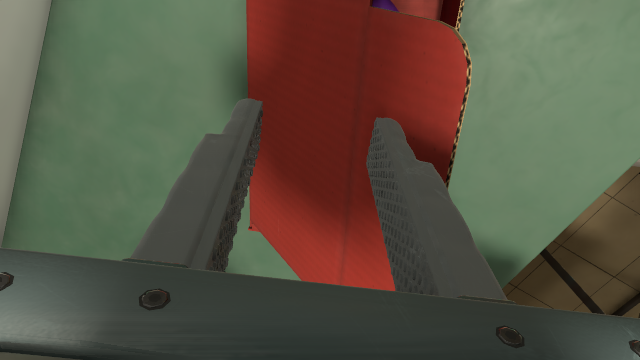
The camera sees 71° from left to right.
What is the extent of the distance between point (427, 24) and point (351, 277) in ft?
0.56

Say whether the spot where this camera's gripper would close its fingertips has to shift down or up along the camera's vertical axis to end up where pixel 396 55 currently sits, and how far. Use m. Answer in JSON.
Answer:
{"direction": "up", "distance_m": 0.040}

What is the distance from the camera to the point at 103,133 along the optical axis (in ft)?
1.73

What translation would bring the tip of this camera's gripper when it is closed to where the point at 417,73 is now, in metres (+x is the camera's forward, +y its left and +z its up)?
(0.004, -0.048, 0.029)

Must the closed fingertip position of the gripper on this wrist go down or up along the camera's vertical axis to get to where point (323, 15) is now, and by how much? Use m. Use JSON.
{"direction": "up", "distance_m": 0.076}

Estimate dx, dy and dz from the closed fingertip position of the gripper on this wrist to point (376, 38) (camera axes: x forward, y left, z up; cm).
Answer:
(2.3, -3.1, 5.1)

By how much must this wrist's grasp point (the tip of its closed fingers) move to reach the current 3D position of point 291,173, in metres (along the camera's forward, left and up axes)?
(0.139, 0.020, -0.017)

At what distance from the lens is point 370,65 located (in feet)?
0.78

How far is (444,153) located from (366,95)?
0.06 metres

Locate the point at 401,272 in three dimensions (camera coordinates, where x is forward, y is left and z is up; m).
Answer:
(0.131, -0.024, -0.027)

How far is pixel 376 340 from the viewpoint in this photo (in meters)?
0.07

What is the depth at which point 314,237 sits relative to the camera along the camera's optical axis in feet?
1.10

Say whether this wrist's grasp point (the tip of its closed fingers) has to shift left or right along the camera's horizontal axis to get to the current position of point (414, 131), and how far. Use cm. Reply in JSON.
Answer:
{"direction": "right", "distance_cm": 4.8}

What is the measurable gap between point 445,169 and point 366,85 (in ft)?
0.22

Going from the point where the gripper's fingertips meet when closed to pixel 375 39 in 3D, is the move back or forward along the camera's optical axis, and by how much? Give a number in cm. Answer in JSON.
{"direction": "forward", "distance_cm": 2.4}

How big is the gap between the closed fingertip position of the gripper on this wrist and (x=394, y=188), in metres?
0.07

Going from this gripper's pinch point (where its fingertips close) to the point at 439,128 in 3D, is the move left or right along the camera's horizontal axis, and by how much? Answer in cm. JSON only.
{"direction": "right", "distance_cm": 5.7}

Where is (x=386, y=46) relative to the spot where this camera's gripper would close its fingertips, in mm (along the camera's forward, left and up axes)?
(18, -35, 46)

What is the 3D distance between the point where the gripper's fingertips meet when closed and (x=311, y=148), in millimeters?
104

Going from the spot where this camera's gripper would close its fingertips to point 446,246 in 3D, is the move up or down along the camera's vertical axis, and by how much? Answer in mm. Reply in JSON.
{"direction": "down", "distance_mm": 39}
